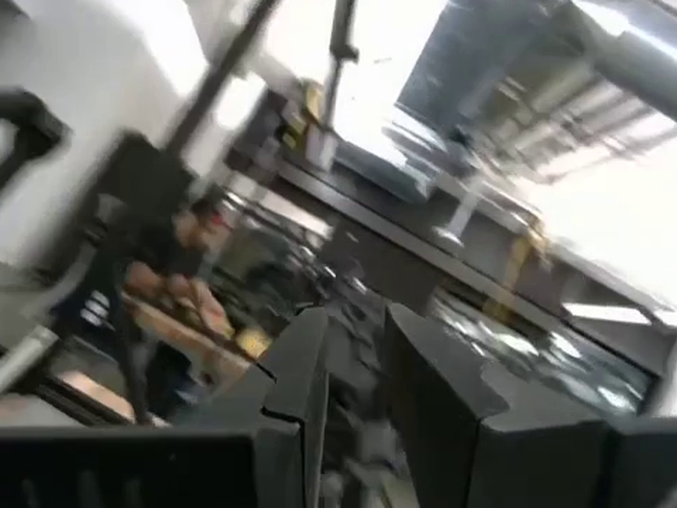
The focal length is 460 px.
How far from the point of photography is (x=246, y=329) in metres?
1.897

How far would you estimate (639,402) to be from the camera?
4357 mm

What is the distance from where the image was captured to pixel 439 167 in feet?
12.641

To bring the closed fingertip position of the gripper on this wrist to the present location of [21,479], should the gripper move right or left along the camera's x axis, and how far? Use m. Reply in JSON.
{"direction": "left", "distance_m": 0.031}

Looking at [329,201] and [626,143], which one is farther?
[329,201]

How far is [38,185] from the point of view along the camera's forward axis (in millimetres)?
3359

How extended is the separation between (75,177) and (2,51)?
1.028 metres

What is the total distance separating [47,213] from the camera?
343.5 cm

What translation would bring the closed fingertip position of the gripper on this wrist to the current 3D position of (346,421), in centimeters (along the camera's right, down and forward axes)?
(0.2, 16.2, 38.3)

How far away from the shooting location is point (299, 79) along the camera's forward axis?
3.995m

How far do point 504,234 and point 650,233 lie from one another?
1.238 m

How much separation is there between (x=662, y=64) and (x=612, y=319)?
3248 mm

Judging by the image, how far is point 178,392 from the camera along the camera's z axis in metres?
1.853

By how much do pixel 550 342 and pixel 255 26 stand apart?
14.433 ft

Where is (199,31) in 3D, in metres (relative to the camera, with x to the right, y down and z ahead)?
(-1.176, -1.881, 3.792)

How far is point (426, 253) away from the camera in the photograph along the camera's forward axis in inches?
175.87

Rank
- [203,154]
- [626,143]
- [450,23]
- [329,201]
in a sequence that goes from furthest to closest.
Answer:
1. [329,201]
2. [203,154]
3. [626,143]
4. [450,23]

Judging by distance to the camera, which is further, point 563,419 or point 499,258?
point 499,258

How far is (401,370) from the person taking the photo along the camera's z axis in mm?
90

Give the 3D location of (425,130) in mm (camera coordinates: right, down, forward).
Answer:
(663, -947, 3520)

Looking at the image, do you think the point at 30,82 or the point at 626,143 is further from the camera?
the point at 30,82

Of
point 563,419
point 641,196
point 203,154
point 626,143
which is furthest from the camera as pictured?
point 203,154

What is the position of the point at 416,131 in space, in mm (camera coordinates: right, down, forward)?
(607, -950, 3572)

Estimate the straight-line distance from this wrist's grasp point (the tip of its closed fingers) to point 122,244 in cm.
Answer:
71.0

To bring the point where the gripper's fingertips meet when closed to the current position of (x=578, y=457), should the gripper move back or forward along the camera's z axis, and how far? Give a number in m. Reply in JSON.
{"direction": "back", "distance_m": 0.070}

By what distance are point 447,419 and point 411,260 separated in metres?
4.459

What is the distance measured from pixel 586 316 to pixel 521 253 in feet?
2.749
